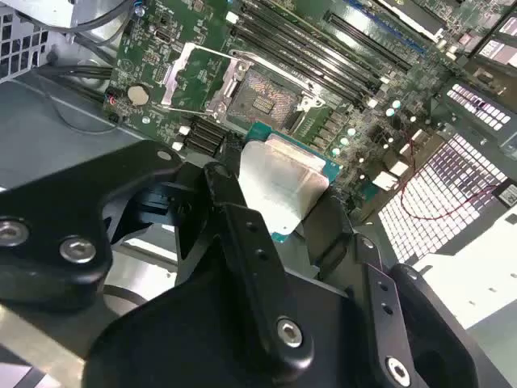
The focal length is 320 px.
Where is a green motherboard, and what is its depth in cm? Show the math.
Pixel: (338, 74)
Edges: (106, 95), (432, 95)
Apparent span = 432 - 106 = 326 px
Actual span ~ 31.5 cm
Distance = focal length * actual span / apparent span = 320 * 31.5 / 326 = 30.9 cm
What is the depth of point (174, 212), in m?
0.105
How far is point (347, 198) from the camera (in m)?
0.385
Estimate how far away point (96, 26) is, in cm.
23.2
